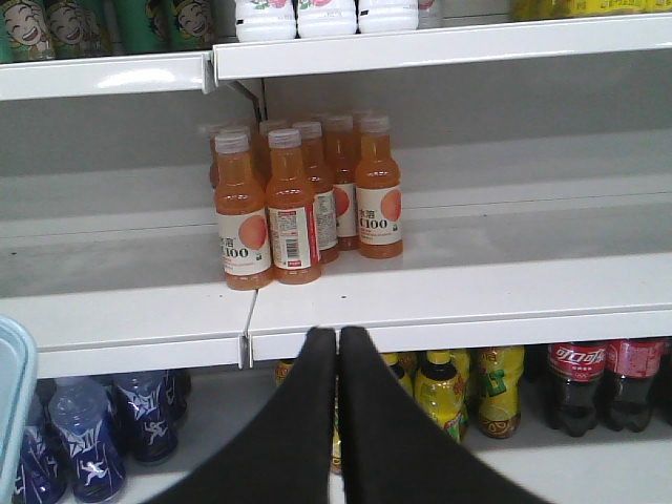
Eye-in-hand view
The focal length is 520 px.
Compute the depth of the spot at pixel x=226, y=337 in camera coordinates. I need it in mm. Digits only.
579
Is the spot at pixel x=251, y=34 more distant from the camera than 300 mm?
yep
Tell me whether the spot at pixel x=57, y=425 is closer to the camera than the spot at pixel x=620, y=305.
nope
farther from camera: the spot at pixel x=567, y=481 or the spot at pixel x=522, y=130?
spot at pixel x=522, y=130
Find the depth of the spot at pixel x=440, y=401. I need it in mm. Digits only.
686
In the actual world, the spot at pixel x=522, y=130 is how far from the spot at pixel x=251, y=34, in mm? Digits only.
497
